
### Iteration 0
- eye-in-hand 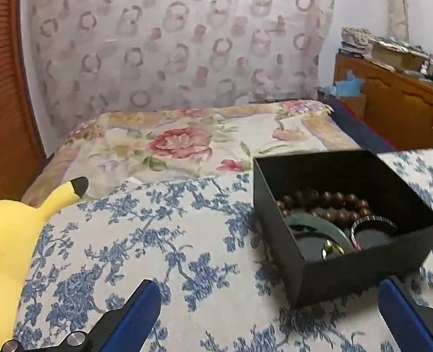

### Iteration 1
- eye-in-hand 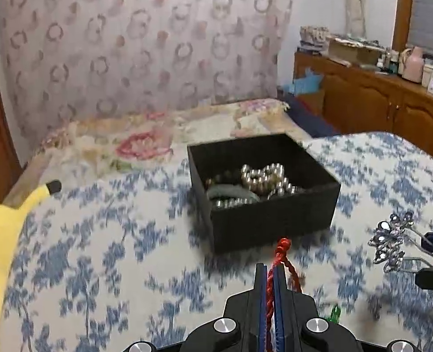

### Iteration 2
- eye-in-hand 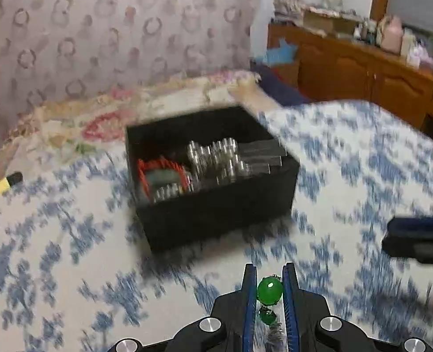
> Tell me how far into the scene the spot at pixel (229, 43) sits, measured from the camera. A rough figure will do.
202 centimeters
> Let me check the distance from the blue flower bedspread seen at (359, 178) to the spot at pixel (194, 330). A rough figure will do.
26 centimeters
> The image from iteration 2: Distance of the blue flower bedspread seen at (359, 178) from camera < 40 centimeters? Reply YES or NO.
YES
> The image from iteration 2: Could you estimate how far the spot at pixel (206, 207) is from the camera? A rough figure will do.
20 centimeters
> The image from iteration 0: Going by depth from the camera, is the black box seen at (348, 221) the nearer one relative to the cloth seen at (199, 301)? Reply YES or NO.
NO
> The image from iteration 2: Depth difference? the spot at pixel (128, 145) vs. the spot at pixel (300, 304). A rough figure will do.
16 centimeters
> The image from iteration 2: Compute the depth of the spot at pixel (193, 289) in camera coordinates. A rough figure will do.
18 centimeters
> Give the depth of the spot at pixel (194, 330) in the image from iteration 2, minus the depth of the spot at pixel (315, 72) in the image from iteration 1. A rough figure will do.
-187 centimeters
